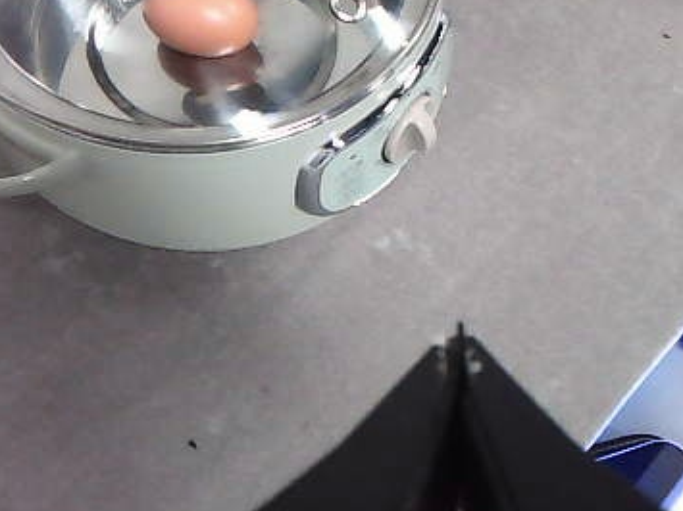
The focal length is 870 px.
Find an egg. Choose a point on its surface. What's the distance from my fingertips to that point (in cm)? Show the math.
Where the fingertips would meet: at (456, 367), depth ≈ 13.3 cm
Egg: at (197, 12), depth ≈ 44.0 cm
Ahead = object depth - fingertip depth = 44.0 - 13.3 = 30.7 cm
Right of the fingertips ≈ -13.0 cm
Down from the fingertips ≈ -11.7 cm
Total distance = √(ahead² + right² + down²) = √(30.7² + (-13.0)² + (-11.7)²) = 35.3 cm
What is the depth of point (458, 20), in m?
0.579
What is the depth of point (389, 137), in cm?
42.7
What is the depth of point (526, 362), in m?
0.489
